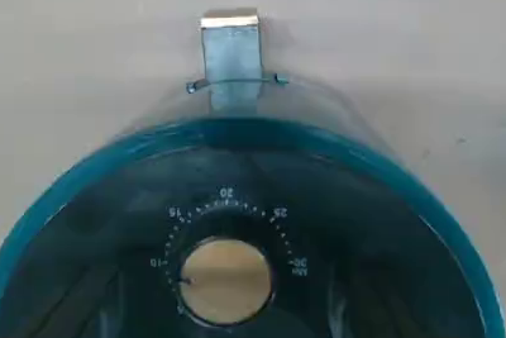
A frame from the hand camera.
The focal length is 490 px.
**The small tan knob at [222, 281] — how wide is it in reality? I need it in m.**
0.030

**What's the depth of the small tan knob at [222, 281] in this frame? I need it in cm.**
16.0

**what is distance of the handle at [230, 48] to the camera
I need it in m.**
0.295

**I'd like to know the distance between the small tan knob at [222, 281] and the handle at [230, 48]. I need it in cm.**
16.5

